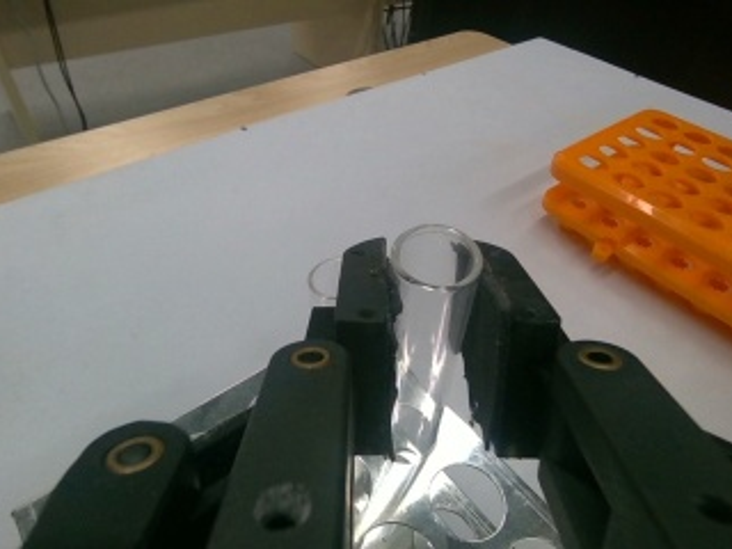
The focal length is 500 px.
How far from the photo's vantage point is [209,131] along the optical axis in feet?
1.378

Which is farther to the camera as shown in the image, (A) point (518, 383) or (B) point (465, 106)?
(B) point (465, 106)

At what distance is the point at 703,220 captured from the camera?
0.259m

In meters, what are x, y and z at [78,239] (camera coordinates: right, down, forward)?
(-0.166, -0.021, 0.287)

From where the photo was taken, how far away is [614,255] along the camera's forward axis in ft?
0.931

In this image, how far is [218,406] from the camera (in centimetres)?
21.5

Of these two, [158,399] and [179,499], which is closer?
[179,499]

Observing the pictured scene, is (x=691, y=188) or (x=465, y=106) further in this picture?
(x=465, y=106)

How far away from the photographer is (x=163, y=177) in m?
0.335

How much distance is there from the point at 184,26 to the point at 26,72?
428 millimetres

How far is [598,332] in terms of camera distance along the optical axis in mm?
257

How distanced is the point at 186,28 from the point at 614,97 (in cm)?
132.5

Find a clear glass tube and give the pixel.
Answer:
[428, 332]

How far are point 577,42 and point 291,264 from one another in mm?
1193

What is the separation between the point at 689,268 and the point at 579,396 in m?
0.251

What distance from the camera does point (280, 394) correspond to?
0.214ft

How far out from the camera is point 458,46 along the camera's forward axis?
0.588 m

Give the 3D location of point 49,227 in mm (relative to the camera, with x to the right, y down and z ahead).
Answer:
(-188, -28, 294)
